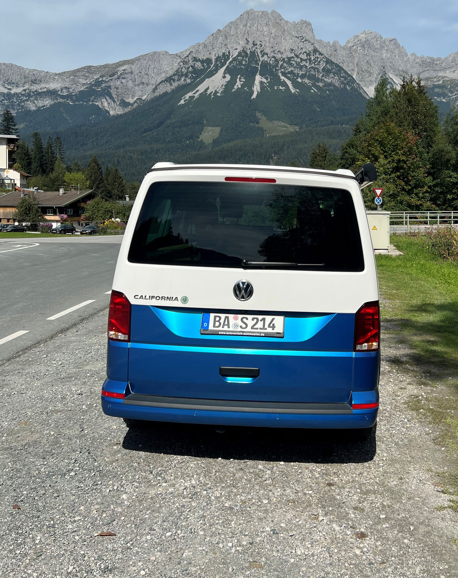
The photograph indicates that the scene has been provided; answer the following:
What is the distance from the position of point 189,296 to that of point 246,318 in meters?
0.37

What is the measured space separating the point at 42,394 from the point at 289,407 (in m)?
2.60

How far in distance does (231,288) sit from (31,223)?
252 feet

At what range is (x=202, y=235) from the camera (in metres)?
3.66

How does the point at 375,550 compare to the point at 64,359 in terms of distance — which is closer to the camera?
the point at 375,550

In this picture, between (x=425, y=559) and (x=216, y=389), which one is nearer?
(x=425, y=559)

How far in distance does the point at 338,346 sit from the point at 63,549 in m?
1.88

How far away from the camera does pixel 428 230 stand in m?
25.1

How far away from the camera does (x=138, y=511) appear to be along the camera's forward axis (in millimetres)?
3230

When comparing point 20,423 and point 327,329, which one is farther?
point 20,423

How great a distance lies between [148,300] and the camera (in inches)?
144

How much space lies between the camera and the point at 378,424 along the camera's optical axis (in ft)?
15.6

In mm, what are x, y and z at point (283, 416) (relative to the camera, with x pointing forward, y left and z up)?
(3633, -335, -784)

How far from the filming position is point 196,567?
2709 millimetres

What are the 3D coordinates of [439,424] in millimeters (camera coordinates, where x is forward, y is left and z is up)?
(4742, -1692, -1087)

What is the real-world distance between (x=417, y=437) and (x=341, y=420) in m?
1.13

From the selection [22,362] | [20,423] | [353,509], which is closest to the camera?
[353,509]

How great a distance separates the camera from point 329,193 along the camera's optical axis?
368 centimetres

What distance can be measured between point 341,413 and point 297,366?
0.41 metres

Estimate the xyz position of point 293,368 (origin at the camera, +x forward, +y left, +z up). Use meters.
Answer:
(3.61, -0.39, -0.48)

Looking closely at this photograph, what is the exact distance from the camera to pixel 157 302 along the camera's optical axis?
3.65m

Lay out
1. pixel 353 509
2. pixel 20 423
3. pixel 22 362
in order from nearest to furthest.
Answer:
pixel 353 509, pixel 20 423, pixel 22 362

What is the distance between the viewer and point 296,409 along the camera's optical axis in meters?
3.64
